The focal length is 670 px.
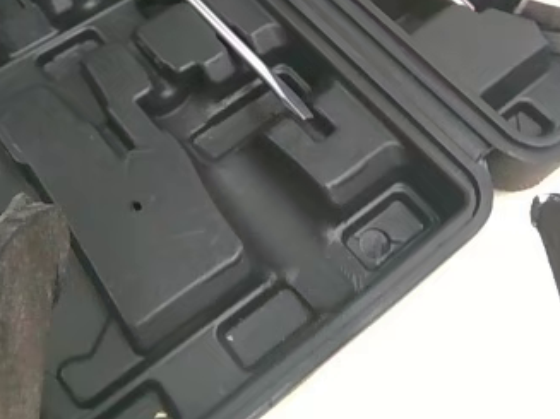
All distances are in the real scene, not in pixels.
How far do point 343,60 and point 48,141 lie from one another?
3.90 inches

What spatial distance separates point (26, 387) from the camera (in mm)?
84

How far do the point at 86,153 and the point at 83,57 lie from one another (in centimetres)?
4.0

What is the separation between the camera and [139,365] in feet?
0.63

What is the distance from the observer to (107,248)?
0.642 ft

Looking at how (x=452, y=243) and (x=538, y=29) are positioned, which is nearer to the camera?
(x=452, y=243)

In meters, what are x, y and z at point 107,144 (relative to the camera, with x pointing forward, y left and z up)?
(0.211, 0.055, 0.021)

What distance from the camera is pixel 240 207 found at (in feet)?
0.69

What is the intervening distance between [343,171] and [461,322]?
0.06 m

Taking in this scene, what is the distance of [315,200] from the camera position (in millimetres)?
211

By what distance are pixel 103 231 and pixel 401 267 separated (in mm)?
87

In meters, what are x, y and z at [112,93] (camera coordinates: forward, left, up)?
(0.218, 0.055, 0.038)

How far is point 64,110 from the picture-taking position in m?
0.21

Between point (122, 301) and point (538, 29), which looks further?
point (538, 29)

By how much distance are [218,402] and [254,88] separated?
102 mm

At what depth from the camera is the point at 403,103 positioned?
8.40 inches

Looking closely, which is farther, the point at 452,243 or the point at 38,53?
the point at 38,53

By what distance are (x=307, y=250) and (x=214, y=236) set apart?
28mm

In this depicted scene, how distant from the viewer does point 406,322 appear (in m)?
0.21

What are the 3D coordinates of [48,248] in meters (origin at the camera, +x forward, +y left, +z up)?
(0.095, 0.033, -0.006)

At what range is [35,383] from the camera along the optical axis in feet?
0.29
